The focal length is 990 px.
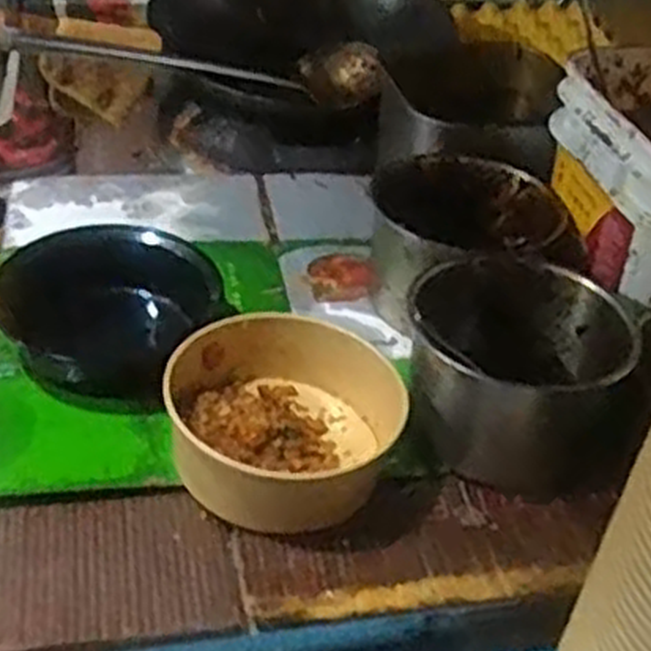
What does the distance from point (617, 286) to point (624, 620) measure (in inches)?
12.99

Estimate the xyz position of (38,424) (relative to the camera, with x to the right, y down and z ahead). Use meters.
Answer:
(-0.205, 0.071, 0.700)

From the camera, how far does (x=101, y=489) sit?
66.6 centimetres

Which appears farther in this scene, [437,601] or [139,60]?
[139,60]

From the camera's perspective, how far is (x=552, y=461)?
0.69 m

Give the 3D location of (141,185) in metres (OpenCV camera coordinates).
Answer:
(-0.187, -0.142, 0.993)

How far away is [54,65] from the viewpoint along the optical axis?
3.646 ft

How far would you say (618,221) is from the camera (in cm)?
74.9

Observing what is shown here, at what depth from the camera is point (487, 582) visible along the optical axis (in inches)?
24.62

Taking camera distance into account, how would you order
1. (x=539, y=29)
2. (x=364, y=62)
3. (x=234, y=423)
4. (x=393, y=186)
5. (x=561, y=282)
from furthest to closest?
(x=539, y=29) > (x=364, y=62) > (x=393, y=186) > (x=561, y=282) > (x=234, y=423)

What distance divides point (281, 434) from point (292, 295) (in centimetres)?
22.2

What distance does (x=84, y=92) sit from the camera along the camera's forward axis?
116.8 cm

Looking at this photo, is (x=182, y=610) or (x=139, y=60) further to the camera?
(x=139, y=60)

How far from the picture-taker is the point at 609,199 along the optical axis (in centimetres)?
75.3

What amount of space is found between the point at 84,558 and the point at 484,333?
34.1cm

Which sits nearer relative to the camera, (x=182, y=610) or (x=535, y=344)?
(x=182, y=610)

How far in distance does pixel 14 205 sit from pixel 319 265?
298 millimetres

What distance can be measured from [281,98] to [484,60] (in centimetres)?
33.6

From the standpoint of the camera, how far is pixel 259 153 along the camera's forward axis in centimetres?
125.1

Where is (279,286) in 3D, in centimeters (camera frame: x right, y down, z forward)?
(-4.0, -3.5, 87.2)

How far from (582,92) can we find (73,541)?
0.50 m

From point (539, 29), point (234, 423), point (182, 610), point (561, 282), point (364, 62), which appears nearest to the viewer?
point (182, 610)

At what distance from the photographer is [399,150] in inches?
35.41
